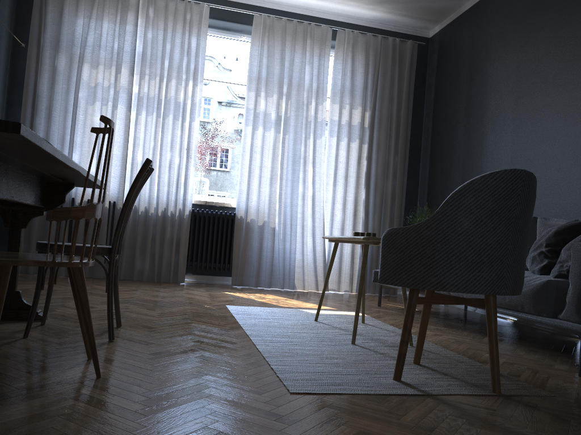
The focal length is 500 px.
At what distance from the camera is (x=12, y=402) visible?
1.35 metres

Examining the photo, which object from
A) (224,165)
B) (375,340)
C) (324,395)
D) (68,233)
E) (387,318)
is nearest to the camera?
(324,395)

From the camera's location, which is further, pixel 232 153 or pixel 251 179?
pixel 232 153

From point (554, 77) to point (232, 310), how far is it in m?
2.92

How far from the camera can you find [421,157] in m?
5.70

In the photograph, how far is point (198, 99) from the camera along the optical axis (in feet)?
16.3

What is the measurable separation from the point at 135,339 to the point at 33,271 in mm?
2917

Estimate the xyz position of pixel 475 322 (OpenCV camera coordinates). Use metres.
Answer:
(1.37, 0.72, 3.73)

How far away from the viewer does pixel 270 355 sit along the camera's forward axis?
2112mm

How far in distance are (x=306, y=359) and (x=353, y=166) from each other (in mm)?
3480

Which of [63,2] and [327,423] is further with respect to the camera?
[63,2]

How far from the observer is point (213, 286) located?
488 centimetres

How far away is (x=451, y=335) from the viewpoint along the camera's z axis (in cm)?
304

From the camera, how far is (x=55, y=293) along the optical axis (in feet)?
11.5

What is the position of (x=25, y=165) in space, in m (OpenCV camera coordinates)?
(-0.98, -0.22, 1.86)

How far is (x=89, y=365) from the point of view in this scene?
1768mm

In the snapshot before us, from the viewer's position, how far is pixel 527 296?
2.47 meters

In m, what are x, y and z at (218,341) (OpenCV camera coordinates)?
(-0.33, 0.54, 2.34)

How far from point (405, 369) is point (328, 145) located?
139 inches

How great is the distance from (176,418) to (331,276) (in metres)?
4.01

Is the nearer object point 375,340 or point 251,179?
point 375,340

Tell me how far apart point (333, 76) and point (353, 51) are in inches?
13.6

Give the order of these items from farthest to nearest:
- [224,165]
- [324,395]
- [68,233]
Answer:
[224,165] → [68,233] → [324,395]
